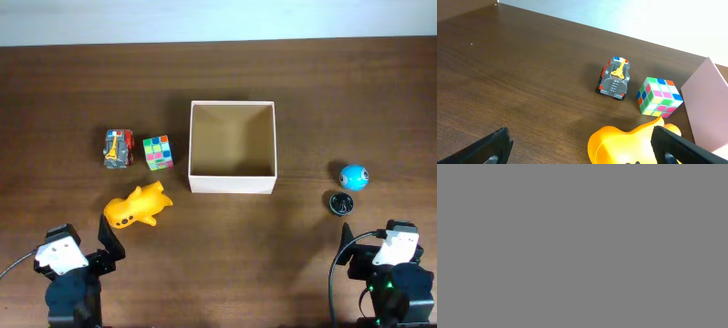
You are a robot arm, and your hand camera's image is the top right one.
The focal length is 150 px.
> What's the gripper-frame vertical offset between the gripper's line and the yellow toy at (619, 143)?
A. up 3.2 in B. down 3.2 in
B. down 3.2 in
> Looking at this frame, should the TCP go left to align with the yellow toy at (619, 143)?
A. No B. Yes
A. No
